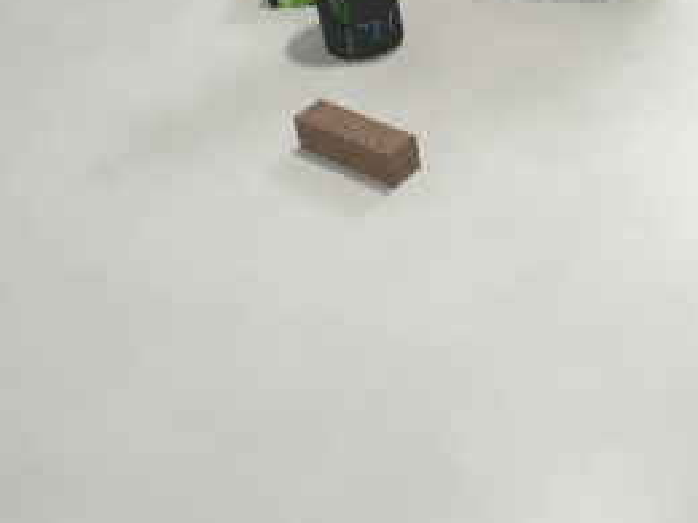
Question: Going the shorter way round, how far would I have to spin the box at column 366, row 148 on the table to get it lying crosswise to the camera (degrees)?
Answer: Around 43°

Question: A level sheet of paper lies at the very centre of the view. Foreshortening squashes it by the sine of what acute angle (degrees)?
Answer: Around 41°

